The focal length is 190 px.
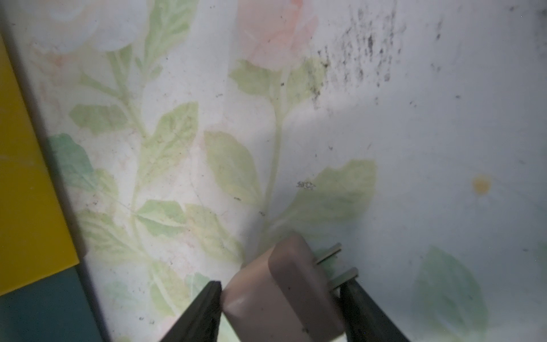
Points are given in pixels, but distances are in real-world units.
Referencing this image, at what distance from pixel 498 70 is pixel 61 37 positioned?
251 millimetres

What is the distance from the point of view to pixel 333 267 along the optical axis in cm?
10.3

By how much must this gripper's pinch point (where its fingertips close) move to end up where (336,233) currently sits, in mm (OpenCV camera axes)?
(32, -22, 6)

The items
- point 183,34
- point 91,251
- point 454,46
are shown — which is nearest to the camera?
point 454,46

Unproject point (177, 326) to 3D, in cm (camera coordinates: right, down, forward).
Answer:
(-3.3, 4.8, 6.5)

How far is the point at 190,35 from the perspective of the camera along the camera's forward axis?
111mm

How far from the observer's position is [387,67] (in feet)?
0.31

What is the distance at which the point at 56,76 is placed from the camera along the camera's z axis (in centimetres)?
13.1

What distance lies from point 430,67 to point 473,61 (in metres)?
0.02

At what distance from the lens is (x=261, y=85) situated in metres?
0.10

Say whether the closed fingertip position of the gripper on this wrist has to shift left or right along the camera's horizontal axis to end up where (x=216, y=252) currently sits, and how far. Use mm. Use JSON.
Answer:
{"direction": "left", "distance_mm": 35}

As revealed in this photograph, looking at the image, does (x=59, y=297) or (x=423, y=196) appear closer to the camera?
(x=423, y=196)

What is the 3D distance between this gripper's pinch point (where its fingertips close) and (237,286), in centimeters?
2.1

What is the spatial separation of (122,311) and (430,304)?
0.19 m

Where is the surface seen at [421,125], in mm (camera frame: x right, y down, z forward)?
(70, -23, 92)

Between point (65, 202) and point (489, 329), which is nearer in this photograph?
point (489, 329)

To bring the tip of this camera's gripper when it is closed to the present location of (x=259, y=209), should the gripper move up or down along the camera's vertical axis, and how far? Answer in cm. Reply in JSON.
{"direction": "up", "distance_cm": 3.3}

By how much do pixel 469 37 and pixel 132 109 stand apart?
182mm

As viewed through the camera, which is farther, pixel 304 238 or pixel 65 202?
pixel 65 202

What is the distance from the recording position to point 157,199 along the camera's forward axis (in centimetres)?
12.1

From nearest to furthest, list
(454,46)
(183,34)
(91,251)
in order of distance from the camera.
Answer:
1. (454,46)
2. (183,34)
3. (91,251)

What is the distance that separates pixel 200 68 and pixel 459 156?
0.14 m

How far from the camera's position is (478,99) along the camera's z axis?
0.09m

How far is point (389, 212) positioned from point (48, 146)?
0.22 metres

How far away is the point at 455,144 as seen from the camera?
0.294 ft

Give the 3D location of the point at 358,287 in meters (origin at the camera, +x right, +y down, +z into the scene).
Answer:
(0.037, 0.046, 0.084)

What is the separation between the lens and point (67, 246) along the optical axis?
124mm
